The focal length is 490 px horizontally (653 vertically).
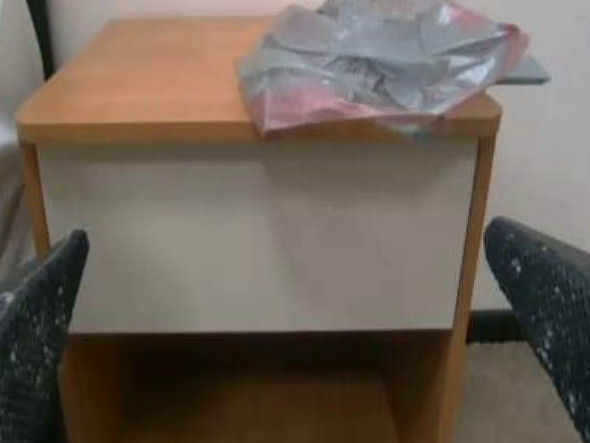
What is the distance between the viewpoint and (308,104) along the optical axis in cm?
34.9

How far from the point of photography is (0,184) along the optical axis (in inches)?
17.71

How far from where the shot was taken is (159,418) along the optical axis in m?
0.666

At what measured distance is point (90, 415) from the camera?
0.547 m

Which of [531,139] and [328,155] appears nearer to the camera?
[328,155]

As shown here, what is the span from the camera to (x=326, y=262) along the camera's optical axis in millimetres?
459

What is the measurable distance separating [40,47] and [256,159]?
16.61 inches

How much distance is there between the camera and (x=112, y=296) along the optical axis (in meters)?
0.451

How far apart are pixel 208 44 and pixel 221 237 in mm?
211

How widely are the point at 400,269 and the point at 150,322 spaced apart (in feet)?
0.784

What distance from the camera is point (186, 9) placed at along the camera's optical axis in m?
0.676

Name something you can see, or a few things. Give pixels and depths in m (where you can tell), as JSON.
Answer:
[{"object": "table", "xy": [167, 76], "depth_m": 0.472}, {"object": "garbage bag", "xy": [379, 56]}]

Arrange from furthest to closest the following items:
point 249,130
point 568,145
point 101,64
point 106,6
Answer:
point 568,145
point 106,6
point 101,64
point 249,130

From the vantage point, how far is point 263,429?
665mm

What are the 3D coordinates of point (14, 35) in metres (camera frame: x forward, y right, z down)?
(0.515, -0.314, -0.156)

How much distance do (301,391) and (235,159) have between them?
0.380 m

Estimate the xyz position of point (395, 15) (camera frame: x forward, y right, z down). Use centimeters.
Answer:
(46.9, 9.4, -14.6)

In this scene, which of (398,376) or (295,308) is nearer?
(295,308)
